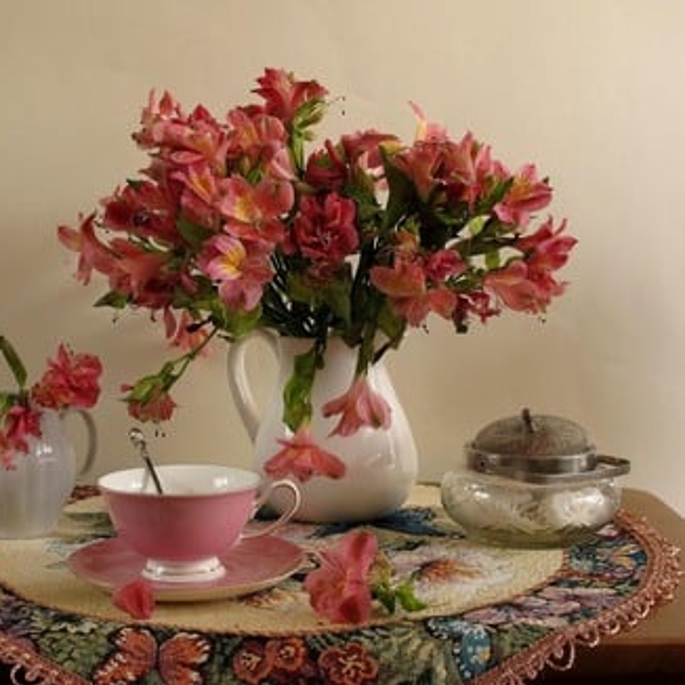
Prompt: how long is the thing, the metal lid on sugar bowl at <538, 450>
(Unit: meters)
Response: About 0.10 m.

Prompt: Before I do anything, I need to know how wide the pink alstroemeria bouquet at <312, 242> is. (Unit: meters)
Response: About 0.33 m.

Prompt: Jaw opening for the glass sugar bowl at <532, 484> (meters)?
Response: About 0.12 m.

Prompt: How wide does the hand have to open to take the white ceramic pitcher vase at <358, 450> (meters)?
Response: About 0.12 m.

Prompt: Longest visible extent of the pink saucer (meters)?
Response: About 0.14 m.

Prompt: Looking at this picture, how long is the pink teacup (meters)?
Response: About 0.11 m.

